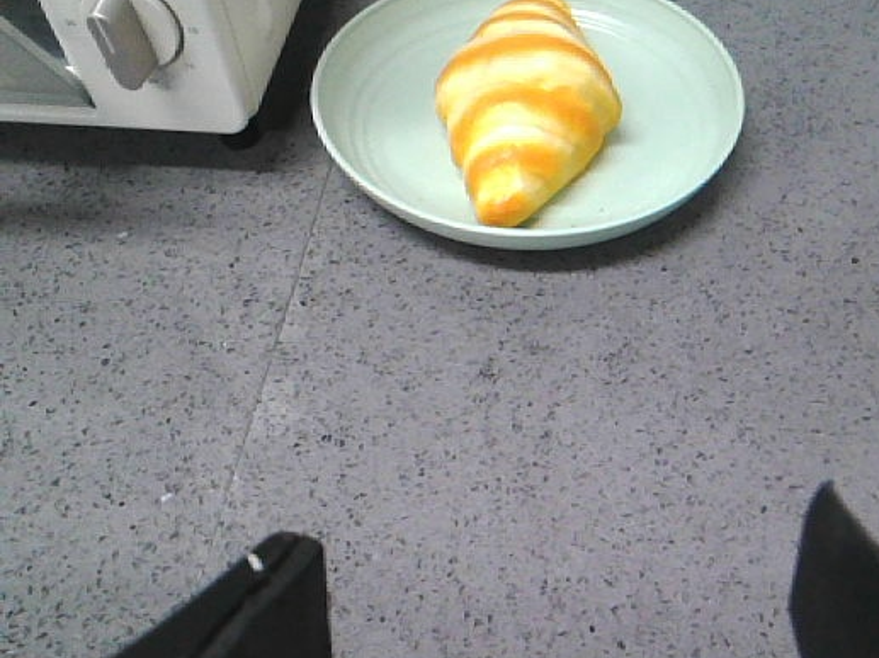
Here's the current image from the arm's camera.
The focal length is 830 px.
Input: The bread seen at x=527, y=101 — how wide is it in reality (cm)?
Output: Just about 7.6 centimetres.
